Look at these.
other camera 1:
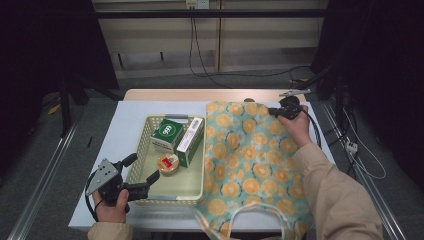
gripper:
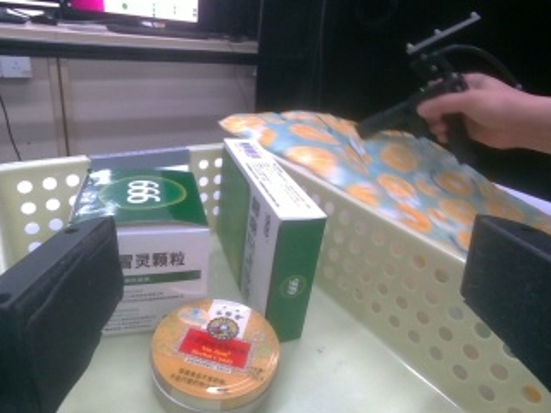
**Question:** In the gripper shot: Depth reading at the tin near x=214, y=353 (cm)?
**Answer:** 19.7

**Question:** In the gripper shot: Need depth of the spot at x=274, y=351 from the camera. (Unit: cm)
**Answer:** 20.5

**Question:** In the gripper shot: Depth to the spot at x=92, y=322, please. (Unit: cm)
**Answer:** 7.6

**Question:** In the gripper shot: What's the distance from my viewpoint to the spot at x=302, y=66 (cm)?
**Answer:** 149.7

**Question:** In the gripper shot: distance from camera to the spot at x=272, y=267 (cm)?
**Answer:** 21.2

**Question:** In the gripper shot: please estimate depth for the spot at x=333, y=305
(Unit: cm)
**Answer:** 28.2

